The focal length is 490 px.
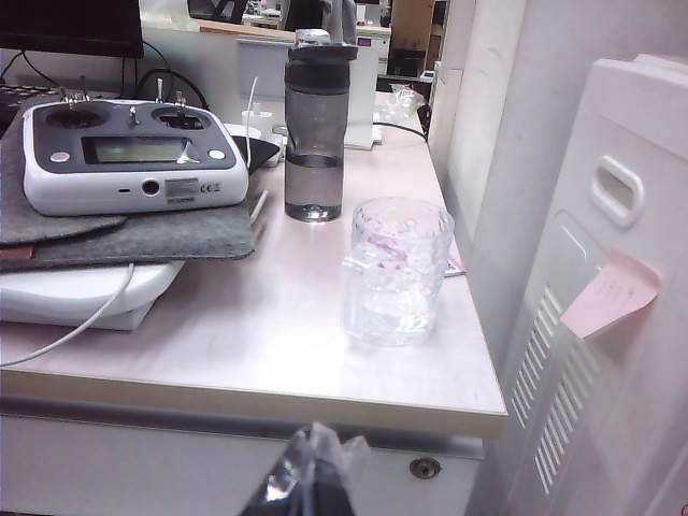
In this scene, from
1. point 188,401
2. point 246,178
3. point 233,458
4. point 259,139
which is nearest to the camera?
point 188,401

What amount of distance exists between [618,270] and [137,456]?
0.407m

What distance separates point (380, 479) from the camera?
39.0 cm

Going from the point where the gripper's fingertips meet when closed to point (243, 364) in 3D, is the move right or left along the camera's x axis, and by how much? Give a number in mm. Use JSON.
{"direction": "left", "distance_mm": 70}

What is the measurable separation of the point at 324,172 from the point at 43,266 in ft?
0.994

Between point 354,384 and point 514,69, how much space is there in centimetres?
36.6

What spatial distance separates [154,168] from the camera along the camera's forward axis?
38.9 centimetres

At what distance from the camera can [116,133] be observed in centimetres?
41.6

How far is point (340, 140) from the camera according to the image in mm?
552

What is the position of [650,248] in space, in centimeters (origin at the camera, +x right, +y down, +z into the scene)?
(21.2, -0.7, 35.0)

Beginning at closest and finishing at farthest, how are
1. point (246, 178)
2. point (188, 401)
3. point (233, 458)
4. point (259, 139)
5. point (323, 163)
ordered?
point (188, 401), point (233, 458), point (246, 178), point (323, 163), point (259, 139)

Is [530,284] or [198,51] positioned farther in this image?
[198,51]

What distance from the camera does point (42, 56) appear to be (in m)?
0.750

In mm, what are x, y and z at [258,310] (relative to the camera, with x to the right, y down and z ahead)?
(-80, 43, 414)

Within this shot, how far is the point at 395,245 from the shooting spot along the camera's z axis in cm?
34.3

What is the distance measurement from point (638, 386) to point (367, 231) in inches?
8.86

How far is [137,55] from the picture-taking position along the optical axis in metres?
0.619

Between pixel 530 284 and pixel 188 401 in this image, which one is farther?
pixel 530 284

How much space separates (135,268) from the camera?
0.347 meters

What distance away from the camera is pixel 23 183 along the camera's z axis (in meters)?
0.382

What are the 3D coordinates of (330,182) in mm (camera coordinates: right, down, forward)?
(-26, -89, 565)

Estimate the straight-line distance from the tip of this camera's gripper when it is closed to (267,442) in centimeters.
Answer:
30.0

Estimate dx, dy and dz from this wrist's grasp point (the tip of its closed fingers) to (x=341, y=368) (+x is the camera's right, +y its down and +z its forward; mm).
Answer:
(0, 42, 264)

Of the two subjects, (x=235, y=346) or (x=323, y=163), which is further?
(x=323, y=163)

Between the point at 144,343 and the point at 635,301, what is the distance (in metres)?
0.361

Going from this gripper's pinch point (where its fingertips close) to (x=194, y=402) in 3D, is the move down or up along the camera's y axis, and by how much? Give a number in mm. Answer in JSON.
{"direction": "down", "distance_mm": 62}

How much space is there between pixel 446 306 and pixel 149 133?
30.3cm
